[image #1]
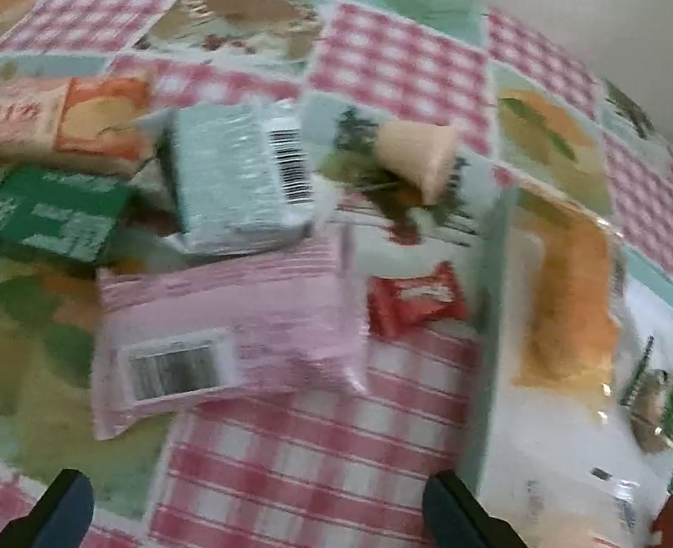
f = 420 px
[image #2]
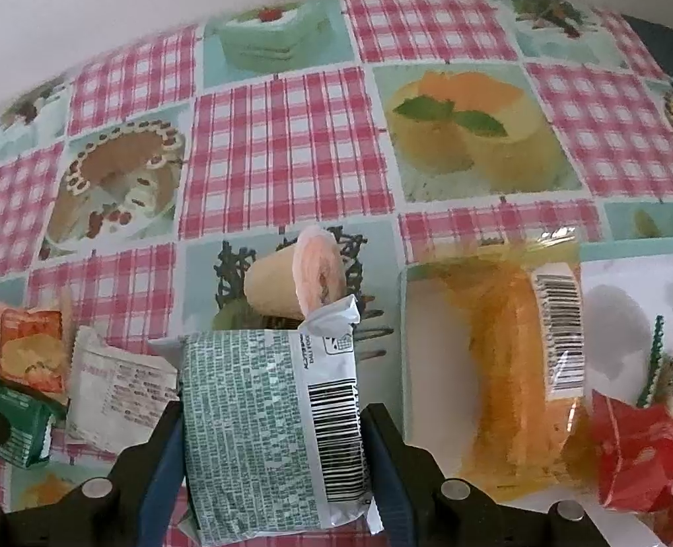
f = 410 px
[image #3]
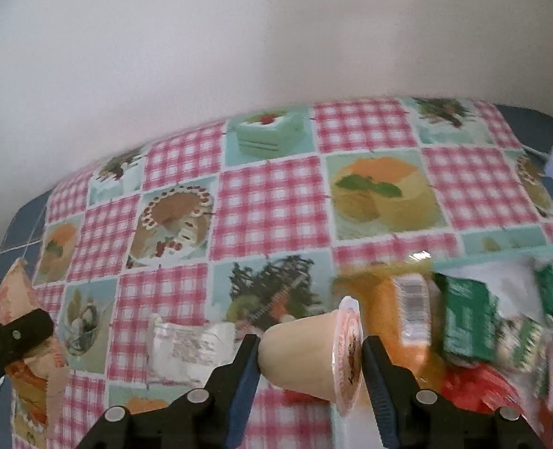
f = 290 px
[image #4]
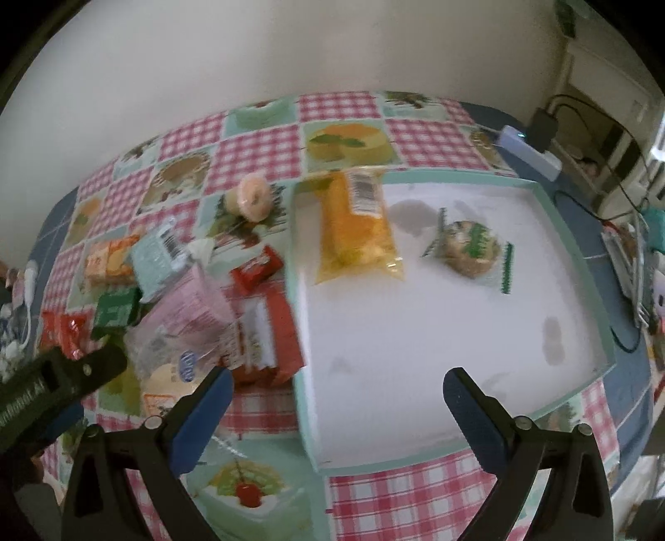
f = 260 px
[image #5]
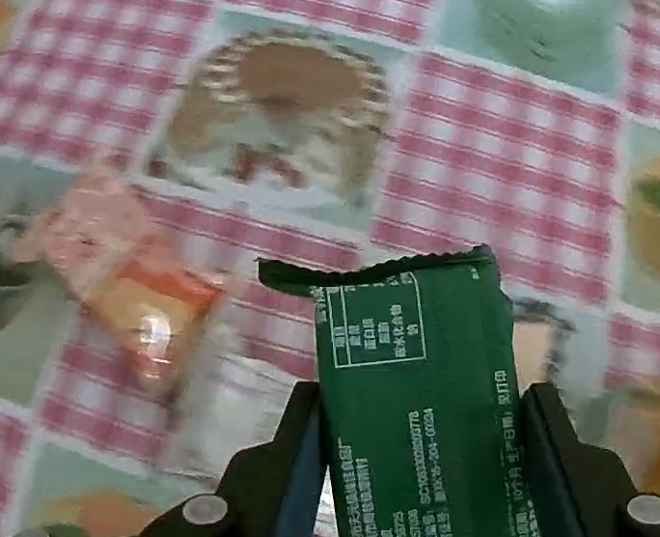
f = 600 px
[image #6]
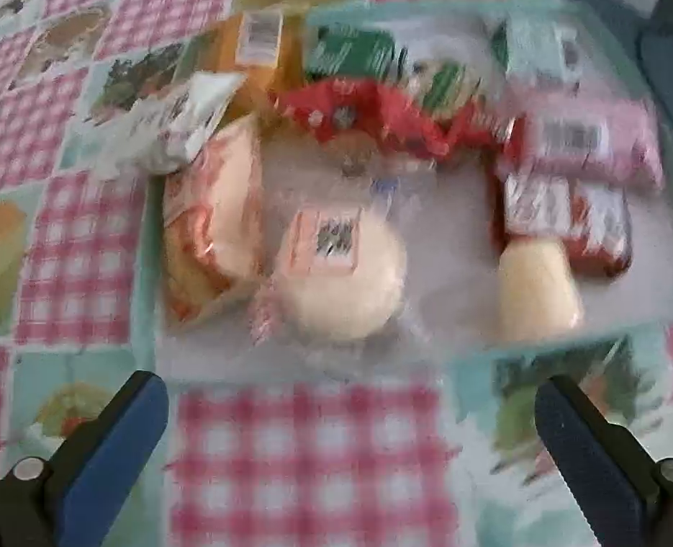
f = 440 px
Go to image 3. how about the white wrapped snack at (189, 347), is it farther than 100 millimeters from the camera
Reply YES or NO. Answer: YES
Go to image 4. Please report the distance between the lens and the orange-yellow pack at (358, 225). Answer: ~175 millimeters
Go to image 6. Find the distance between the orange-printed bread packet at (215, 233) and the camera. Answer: ~184 millimeters
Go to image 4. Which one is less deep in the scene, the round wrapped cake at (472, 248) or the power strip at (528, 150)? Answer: the round wrapped cake
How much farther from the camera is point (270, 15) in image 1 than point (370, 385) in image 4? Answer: 100 millimeters
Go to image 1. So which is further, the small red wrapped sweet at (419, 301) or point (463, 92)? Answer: point (463, 92)
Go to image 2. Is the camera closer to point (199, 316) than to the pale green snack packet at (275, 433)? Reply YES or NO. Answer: NO
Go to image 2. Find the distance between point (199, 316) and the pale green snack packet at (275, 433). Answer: ~120 millimeters
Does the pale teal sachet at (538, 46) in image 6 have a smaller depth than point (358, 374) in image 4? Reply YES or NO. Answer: NO
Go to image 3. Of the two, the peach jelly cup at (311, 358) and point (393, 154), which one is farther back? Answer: point (393, 154)
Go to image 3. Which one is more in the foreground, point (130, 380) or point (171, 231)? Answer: point (130, 380)
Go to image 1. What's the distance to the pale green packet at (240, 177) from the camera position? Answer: ~151 millimeters
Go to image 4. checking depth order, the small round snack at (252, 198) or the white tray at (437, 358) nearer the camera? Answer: the white tray
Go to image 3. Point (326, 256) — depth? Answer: ~263 millimeters
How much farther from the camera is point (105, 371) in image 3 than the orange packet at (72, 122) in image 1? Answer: 80 millimeters
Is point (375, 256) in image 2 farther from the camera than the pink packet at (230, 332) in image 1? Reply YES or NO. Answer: YES
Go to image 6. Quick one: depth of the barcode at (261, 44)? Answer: ~227 millimeters
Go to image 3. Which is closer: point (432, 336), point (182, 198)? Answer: point (432, 336)
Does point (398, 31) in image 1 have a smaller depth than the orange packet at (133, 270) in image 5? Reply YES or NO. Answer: NO
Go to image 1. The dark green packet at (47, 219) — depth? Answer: ~145 millimeters
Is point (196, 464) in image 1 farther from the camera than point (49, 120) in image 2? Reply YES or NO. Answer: NO
